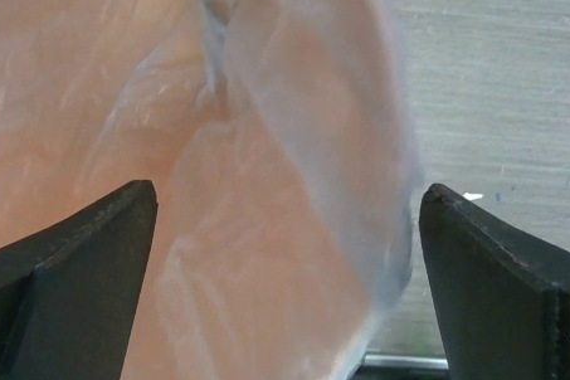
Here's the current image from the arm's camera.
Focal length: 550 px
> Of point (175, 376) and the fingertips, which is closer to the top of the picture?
The fingertips
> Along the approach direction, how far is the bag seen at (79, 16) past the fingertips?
18.4 cm
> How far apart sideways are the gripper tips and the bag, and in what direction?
Left by 12.8 cm
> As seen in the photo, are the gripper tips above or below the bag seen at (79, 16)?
Below
